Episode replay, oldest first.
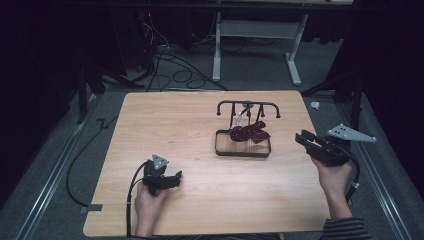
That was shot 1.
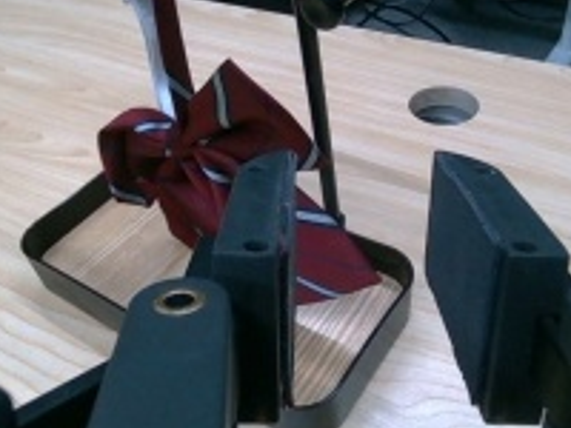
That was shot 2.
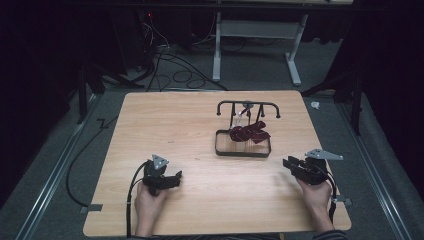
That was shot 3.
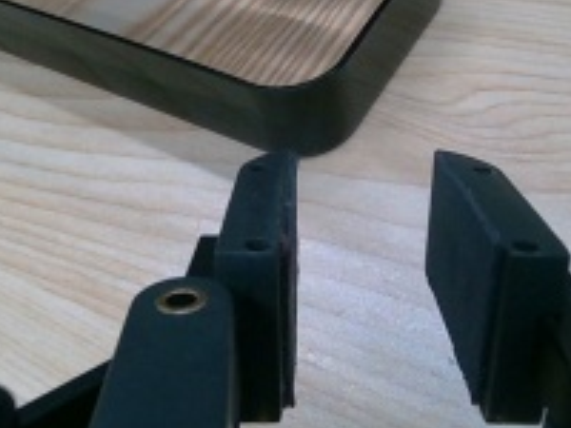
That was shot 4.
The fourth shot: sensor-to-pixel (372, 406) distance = 14.2 centimeters.
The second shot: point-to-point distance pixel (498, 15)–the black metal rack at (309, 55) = 175.1 centimeters.
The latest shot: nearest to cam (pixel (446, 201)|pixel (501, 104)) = Pixel (446, 201).
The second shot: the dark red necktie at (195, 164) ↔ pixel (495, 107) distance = 24.9 centimeters.
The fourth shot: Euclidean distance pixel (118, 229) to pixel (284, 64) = 7.3 centimeters.
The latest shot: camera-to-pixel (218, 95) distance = 17.7 centimeters.
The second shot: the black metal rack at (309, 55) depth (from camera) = 25.0 centimeters.
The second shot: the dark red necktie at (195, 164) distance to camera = 27.7 centimeters.
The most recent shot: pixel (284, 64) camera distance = 19.9 centimeters.
